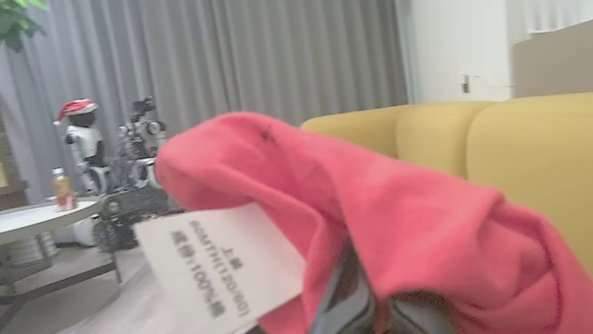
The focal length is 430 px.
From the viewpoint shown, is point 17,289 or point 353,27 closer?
point 17,289

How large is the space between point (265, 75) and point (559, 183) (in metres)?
2.981

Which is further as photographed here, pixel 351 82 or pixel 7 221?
pixel 351 82

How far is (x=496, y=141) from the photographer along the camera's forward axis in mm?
1257

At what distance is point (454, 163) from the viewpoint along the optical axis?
163.9 centimetres

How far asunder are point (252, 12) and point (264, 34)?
0.588 ft

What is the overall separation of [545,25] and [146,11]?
297.9 centimetres

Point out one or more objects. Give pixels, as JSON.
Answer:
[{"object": "white label", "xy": [219, 271]}]

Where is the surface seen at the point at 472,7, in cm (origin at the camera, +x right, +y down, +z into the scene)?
(84.1, -77.3, 203.4)

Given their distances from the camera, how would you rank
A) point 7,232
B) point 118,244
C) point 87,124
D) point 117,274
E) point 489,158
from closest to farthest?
point 489,158
point 7,232
point 117,274
point 118,244
point 87,124

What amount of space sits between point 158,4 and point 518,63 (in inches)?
112.84

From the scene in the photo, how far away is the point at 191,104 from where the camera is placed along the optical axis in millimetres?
3696

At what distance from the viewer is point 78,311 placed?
6.696 ft

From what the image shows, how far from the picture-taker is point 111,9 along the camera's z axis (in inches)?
143.76

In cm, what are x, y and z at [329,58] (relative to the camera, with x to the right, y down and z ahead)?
(28.1, -88.1, 364.1)

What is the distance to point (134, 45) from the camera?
3.668 m

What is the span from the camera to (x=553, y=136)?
37.20 inches

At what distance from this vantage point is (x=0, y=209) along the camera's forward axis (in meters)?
2.605
